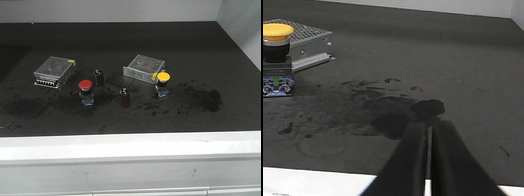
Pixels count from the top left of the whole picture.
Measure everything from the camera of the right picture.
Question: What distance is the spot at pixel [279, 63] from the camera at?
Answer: 43.0 cm.

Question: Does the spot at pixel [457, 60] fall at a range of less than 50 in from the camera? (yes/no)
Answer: Yes.

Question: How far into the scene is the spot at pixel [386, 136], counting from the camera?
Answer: 37.8 cm.

